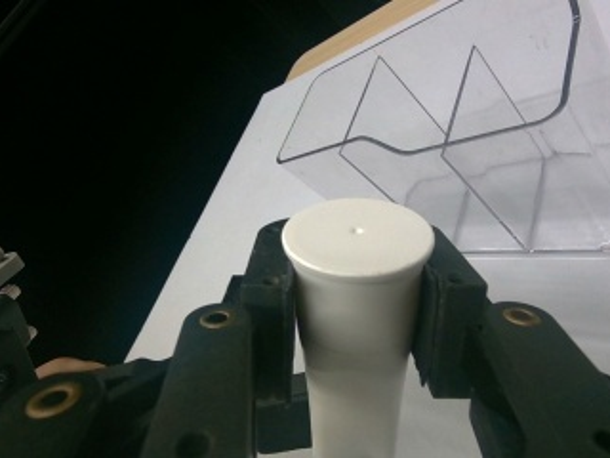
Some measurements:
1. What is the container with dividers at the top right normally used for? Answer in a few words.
Sorting and storing small items
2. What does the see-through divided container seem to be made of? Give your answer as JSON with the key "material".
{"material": "plastic"}
3. Need the closer of the round cap at 359,235 and pixel 528,271 to the camera.
Should be the round cap at 359,235.
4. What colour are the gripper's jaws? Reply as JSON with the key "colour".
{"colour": "black"}
5. Looking at this photo, what's the depth of pixel 294,84 in meters?
Pixel 294,84 sits about 0.542 m away.
6. i need the depth for pixel 138,220
(in meters)
About 1.038 m.
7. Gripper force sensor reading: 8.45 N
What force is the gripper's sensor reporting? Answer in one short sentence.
The gripper's force sensor reads 8.45 N.
